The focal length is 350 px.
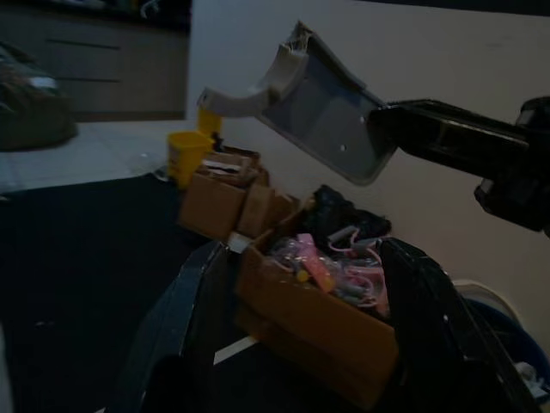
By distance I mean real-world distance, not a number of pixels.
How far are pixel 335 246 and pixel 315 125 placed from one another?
31.40 inches

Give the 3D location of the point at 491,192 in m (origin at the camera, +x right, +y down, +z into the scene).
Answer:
(0.101, -0.006, 0.162)

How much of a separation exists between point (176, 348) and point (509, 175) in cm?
14.9

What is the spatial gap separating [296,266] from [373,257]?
205mm

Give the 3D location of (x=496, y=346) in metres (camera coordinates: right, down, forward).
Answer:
(0.045, 0.029, 0.071)

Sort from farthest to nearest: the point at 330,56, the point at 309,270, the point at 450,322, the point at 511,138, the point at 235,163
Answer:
the point at 235,163 > the point at 309,270 > the point at 330,56 > the point at 511,138 > the point at 450,322

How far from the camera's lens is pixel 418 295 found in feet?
0.275

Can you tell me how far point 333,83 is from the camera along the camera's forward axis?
203mm

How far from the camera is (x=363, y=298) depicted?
2.662ft

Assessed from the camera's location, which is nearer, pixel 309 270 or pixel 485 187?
pixel 485 187

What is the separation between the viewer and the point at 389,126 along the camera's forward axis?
17.4cm

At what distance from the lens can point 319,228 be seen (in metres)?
0.989

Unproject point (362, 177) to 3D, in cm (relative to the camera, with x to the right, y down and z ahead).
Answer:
(4.5, -1.4, 18.5)

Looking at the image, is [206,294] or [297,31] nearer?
[206,294]

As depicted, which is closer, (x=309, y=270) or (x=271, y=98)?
(x=271, y=98)

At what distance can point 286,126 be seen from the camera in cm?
20.9

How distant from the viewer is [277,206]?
113.8 centimetres

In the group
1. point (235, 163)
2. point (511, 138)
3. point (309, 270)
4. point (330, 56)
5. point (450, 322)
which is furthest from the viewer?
point (235, 163)

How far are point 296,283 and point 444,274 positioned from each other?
764 millimetres

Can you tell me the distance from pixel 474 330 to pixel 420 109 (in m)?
0.147

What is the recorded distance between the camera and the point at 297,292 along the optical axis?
830 millimetres

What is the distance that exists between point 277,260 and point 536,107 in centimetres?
76.7

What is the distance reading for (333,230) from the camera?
38.74 inches
